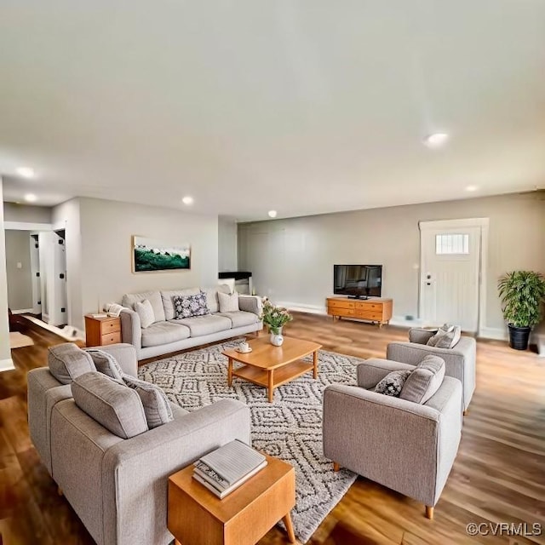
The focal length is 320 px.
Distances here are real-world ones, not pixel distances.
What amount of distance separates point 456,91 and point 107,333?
15.0 ft

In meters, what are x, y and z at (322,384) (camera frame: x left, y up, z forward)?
(-0.55, -1.24, 3.60)

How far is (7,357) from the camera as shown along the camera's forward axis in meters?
4.15

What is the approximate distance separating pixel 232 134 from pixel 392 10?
60.8 inches

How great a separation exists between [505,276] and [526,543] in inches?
187

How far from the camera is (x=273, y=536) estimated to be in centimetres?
167

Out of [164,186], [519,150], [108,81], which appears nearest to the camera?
[108,81]

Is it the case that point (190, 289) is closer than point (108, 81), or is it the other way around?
point (108, 81)

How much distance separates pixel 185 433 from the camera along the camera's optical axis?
61.4 inches

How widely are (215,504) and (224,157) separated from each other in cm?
285

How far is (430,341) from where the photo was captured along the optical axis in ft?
10.1

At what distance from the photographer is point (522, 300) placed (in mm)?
4895

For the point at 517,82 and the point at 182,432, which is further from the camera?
the point at 517,82

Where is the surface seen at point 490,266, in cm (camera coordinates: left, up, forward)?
(-371, 11, 551)

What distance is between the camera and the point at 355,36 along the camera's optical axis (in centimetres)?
147

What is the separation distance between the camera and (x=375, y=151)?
3.04 metres

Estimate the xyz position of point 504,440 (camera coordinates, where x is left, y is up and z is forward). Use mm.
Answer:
(-1826, -1323, 2549)

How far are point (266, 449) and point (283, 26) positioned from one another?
260cm

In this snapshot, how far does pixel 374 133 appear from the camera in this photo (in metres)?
2.59

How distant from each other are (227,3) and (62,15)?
69 centimetres

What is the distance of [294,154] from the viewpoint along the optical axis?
3.14 metres

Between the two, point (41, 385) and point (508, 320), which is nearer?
point (41, 385)

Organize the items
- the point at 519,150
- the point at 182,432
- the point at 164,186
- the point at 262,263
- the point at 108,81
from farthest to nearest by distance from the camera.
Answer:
the point at 262,263 > the point at 164,186 > the point at 519,150 > the point at 108,81 > the point at 182,432
